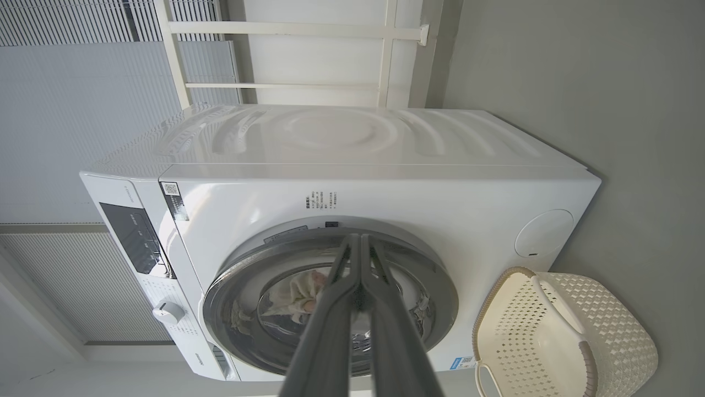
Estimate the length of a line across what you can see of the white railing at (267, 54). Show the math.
Physical span ≈ 79.0 cm
Endpoints: (167, 54), (391, 54)
Apparent span = 391 − 167 = 224 px
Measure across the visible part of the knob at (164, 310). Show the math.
Physical span ≈ 4.9 cm
Endpoints: (157, 305), (178, 320)
Apparent span = √((178 − 157)² + (320 − 305)²) = 26 px
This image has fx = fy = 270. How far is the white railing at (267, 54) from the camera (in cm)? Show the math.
Depth = focal length × physical span ÷ apparent span = 270 × 79.0 ÷ 224 = 95.2 cm
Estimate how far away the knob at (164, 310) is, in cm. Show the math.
Depth = focal length × physical span ÷ apparent span = 270 × 4.9 ÷ 26 = 50.9 cm
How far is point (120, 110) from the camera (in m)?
1.029
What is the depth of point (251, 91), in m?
1.078
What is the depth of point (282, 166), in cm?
40.1
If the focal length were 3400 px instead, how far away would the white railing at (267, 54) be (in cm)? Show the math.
Depth = focal length × physical span ÷ apparent span = 3400 × 79.0 ÷ 224 = 1199.1 cm
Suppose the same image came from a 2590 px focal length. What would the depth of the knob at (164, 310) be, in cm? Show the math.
Depth = focal length × physical span ÷ apparent span = 2590 × 4.9 ÷ 26 = 488.1 cm
